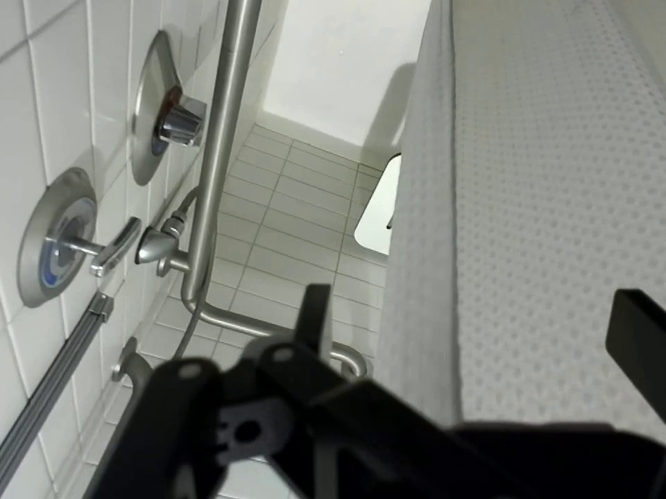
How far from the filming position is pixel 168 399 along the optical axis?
9.9cm

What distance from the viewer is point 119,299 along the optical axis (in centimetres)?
77.5

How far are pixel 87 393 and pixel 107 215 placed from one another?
30.9 cm

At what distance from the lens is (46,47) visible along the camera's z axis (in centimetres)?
37.2

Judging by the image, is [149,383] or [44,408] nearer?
[149,383]

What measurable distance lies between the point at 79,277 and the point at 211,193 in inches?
12.30

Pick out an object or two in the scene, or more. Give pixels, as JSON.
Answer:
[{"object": "curtain", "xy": [571, 180]}]

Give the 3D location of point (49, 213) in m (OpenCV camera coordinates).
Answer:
(-0.235, -0.030, 0.449)

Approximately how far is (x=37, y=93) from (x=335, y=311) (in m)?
0.997

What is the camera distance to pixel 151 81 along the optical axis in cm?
58.6

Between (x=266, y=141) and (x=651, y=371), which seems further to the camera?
(x=266, y=141)

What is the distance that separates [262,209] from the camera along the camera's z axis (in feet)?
4.816

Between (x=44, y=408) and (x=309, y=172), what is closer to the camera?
(x=44, y=408)

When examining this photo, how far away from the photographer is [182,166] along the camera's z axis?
2.880 feet

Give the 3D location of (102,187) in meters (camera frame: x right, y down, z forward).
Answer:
(-0.243, -0.066, 0.564)

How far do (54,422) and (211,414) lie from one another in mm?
669

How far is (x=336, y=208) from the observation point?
1.574 m

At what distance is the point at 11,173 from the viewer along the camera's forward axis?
0.383 meters
